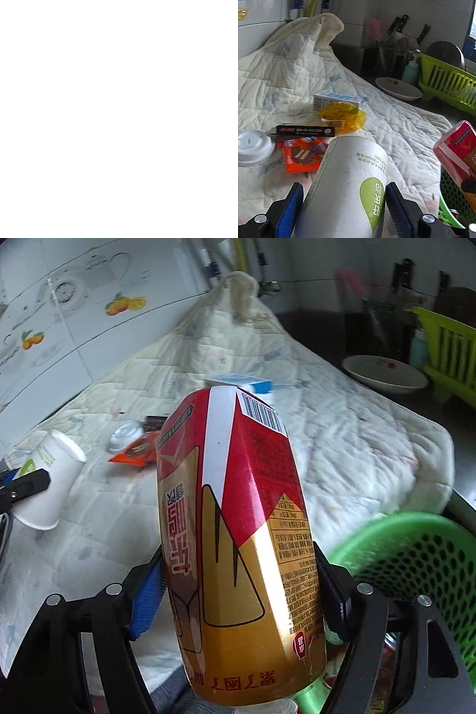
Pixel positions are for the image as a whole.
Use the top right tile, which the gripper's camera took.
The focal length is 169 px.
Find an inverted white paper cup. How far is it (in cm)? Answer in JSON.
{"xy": [348, 198], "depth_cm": 9.1}
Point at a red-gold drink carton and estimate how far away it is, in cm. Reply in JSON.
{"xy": [467, 163], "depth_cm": 17.8}
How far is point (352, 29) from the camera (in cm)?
63.0
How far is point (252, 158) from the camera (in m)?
0.258
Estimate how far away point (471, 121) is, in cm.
54.7
